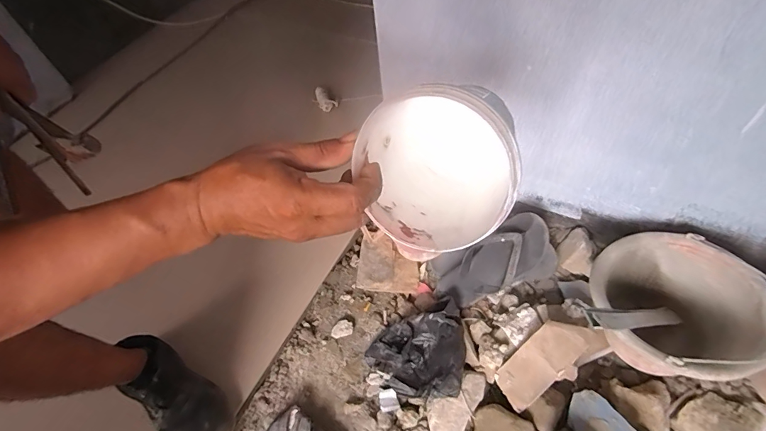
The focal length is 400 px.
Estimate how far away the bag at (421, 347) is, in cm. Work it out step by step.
Edges: (364, 354), (465, 353)
Actual size ≈ 19.7 cm
Apparent size = √((465 - 364)² + (354 - 353)²) = 101 px
Distance = focal length · actual size / apparent size = 400 · 19.7 / 101 = 78.0 cm
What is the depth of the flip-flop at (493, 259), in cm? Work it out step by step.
Edges: (435, 292), (555, 250)
Actual size ≈ 26.5 cm
Apparent size = √((555 - 435)² + (292 - 250)²) = 127 px
Distance = focal length · actual size / apparent size = 400 · 26.5 / 127 = 83.5 cm
